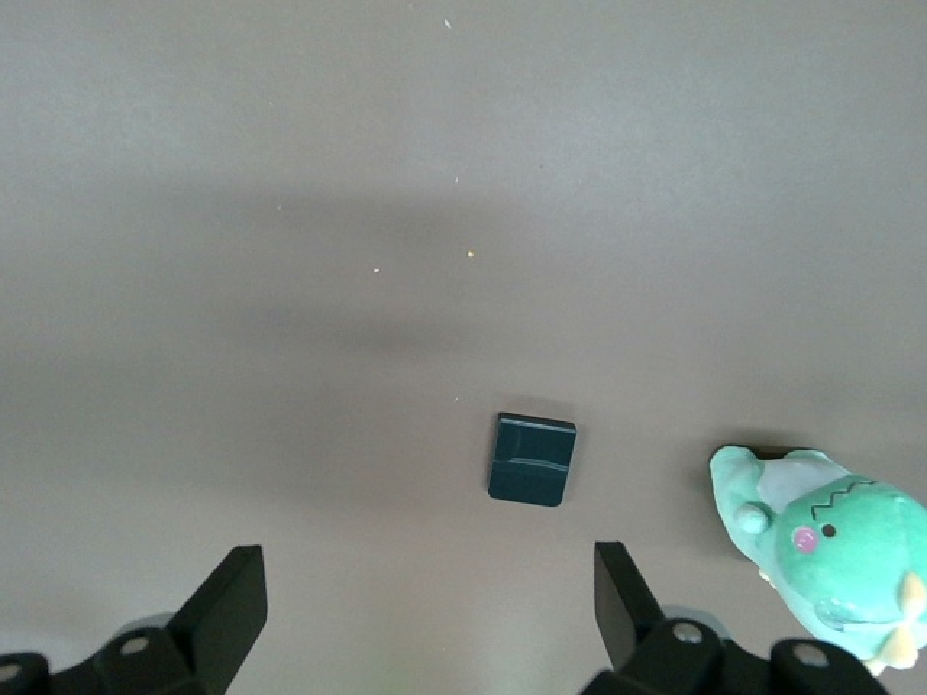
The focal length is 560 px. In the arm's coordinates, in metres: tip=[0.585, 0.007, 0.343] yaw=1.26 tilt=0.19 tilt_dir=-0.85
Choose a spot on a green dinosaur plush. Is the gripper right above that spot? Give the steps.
Green dinosaur plush: at (826, 559)
Going straight down, the gripper lands at: (488, 309)
Error right in the image: about 0.229 m
Error up in the image: about -0.134 m
Image right, in the arm's axes = (cos(yaw), sin(yaw)) = (cos(1.26), sin(1.26)) = (0.306, 0.952)
Image up, in the arm's axes = (-sin(yaw), cos(yaw)) = (-0.952, 0.306)
Move = error right * image right + error up * image up = 0.229 * (0.306, 0.952) + (-0.134) * (-0.952, 0.306) = (0.198, 0.177) m
New position = tip + move = (0.585, 0.007) + (0.198, 0.177) = (0.783, 0.184) m
Length of the move = sqrt(0.198^2 + 0.177^2) = 0.266 m
Lined up (within 0.02 m)? 0.266 >= 0.02, so no
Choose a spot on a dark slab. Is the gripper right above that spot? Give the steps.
Dark slab: at (533, 461)
Going straight down, the gripper lands at: (488, 309)
Error right in the image: about 0.042 m
Error up in the image: about -0.143 m
Image right, in the arm's axes = (cos(yaw), sin(yaw)) = (cos(1.26), sin(1.26)) = (0.306, 0.952)
Image up, in the arm's axes = (-sin(yaw), cos(yaw)) = (-0.952, 0.306)
Move = error right * image right + error up * image up = 0.042 * (0.306, 0.952) + (-0.143) * (-0.952, 0.306) = (0.149, -0.004) m
New position = tip + move = (0.585, 0.007) + (0.149, -0.004) = (0.734, 0.003) m
Length of the move = sqrt(0.149^2 + (-0.004)^2) = 0.149 m
Lined up (within 0.02 m)? 0.149 >= 0.02, so no
